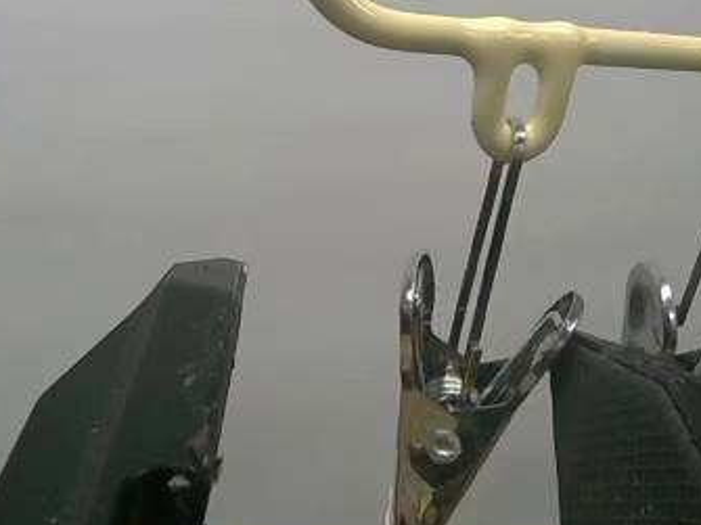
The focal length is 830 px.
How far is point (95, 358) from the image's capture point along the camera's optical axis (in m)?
0.077

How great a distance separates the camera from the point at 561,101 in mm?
154

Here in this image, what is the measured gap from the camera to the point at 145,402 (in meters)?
0.070

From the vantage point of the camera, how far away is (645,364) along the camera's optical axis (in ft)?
0.293

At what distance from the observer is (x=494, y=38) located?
140 millimetres

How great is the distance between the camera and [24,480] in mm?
67

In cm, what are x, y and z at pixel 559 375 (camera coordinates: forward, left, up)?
(11.1, -2.8, -1.5)

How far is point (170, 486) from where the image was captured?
0.218 ft

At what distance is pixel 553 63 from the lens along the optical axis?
14.5cm

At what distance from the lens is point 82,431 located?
69 millimetres
